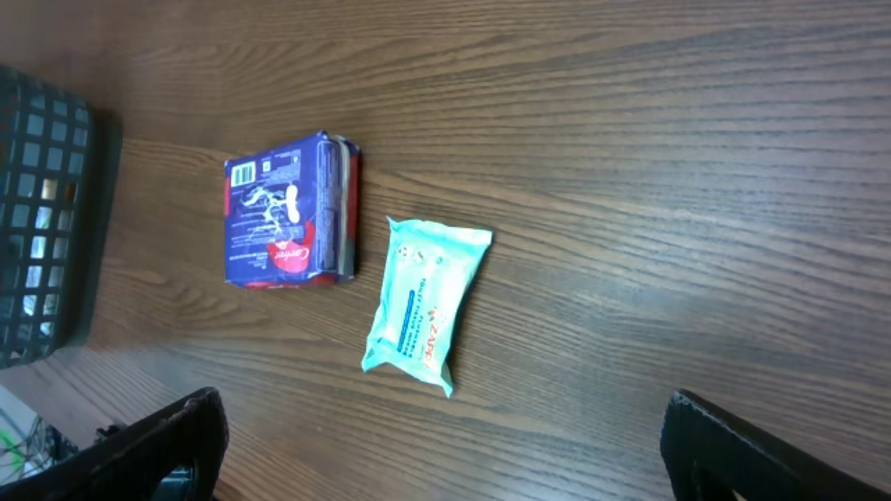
Query: If the pale green plastic pouch's image x-coordinate (increasing rightward) were mistakenly reported using the purple Carefree pack's, would the value be too small or too large? Return JSON.
Result: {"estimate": "too small"}
Query: If the pale green plastic pouch stays put and the barcode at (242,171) is nudged so they separate, which way is the barcode nudged, left or right, as the camera sees it? Return JSON.
Result: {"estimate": "left"}
Query: Which direction, left or right, would you tug the purple Carefree pack to get it farther from the middle of the image? Return JSON.
Result: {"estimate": "left"}
Query: Should a planner that only sees the left half of the picture be able to grasp the barcode? Return JSON.
Result: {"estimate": "yes"}
